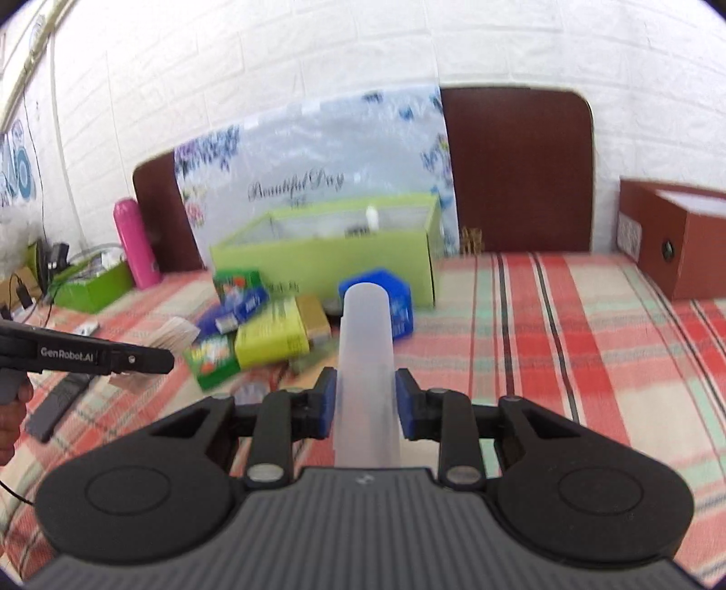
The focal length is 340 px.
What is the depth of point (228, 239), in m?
0.438
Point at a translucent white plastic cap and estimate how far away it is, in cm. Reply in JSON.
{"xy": [365, 327], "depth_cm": 15.2}
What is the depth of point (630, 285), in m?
0.314
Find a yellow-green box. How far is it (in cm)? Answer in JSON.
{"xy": [270, 338], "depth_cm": 28.9}
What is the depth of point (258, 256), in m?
0.385
